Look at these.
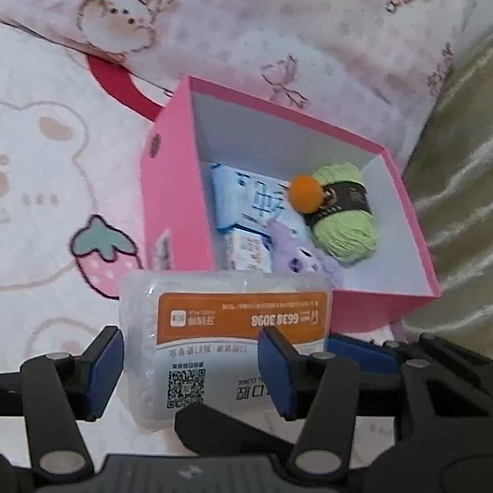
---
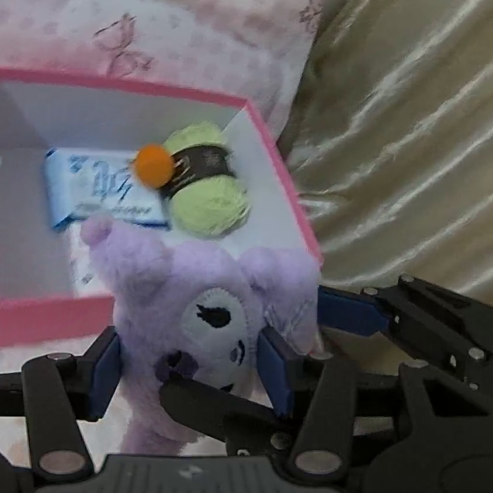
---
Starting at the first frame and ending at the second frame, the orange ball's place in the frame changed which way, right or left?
Left.
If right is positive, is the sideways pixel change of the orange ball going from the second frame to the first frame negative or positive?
Positive.
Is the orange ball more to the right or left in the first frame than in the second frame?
Right.
